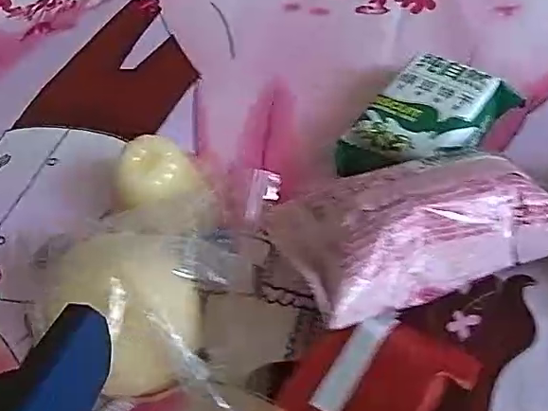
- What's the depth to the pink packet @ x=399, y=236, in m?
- 0.174 m
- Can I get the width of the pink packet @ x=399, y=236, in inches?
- 1.8 in
